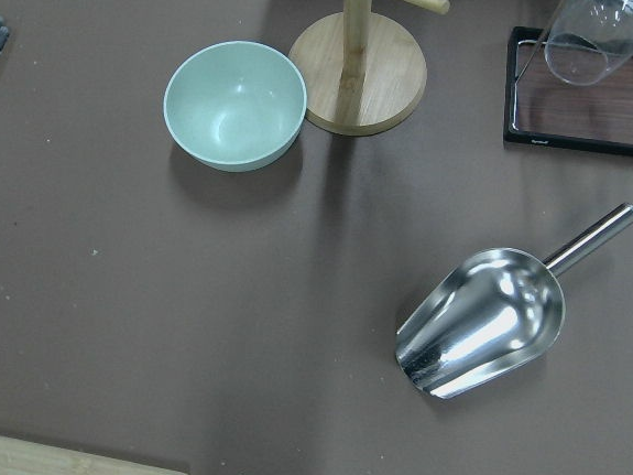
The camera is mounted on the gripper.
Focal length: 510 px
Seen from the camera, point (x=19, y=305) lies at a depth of 479 millimetres.
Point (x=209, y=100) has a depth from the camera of 518 millimetres.
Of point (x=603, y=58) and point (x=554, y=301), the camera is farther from point (x=603, y=58).
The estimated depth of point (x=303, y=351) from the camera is 455 millimetres.
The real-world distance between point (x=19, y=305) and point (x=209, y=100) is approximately 266 millimetres.
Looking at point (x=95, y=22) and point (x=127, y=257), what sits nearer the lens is point (x=127, y=257).
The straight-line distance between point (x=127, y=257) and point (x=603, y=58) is 509 millimetres.
